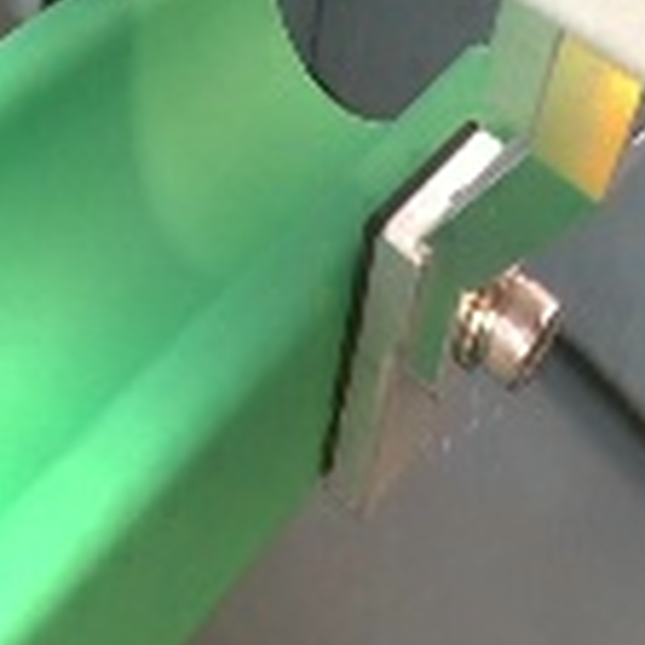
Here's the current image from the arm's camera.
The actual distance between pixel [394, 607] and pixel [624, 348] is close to 0.108 m.
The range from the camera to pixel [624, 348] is 0.326 m.
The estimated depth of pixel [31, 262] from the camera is 0.136 m.
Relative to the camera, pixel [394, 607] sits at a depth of 0.279 m.
